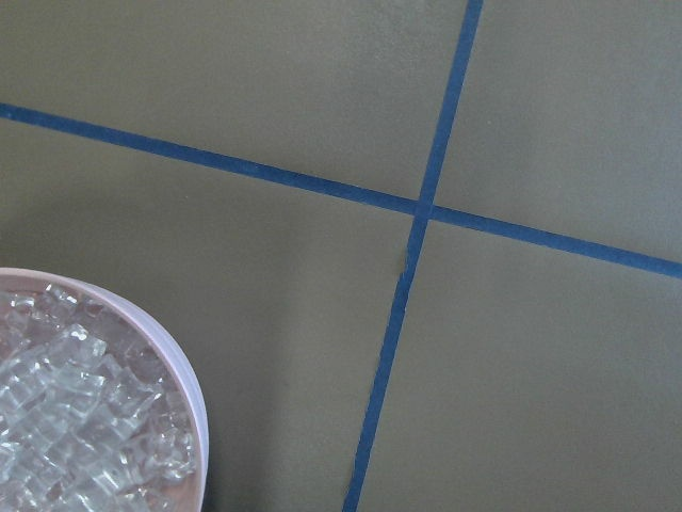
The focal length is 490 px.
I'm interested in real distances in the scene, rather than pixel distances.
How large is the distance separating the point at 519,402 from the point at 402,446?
87mm

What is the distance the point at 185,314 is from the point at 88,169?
0.392 feet

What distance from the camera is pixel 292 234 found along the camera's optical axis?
339 millimetres

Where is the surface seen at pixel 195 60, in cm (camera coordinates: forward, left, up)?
(33.6, 10.0, 13.2)

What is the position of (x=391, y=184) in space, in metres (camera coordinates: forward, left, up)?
(0.338, -0.034, 0.048)

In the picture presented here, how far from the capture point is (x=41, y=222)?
13.35 inches

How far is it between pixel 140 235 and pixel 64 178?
6.5 centimetres

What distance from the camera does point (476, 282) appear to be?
340mm

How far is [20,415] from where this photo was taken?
0.274 m

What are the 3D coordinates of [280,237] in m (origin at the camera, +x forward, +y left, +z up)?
(0.339, 0.042, 0.012)

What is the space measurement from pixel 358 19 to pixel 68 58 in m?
0.200

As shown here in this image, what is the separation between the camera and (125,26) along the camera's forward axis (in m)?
0.335

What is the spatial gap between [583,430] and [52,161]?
1.352 ft

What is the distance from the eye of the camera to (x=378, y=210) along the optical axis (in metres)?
0.339

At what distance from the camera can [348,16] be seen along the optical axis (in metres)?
0.334

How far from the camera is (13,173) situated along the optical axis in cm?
33.8

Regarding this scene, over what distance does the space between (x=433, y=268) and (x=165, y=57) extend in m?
0.233

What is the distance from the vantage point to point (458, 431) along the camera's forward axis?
0.344 metres
